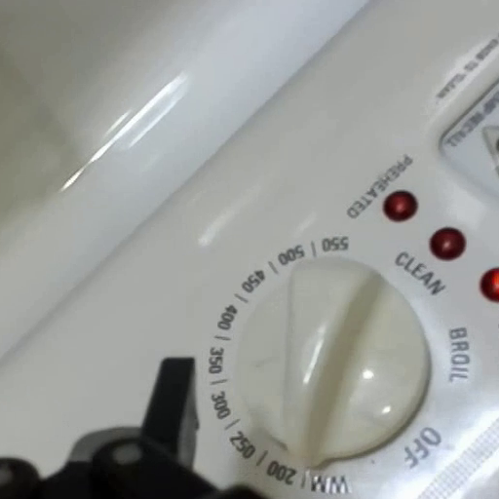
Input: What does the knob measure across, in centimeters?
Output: 5.1 cm
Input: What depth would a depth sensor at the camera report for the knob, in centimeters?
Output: It's 18.2 cm away.
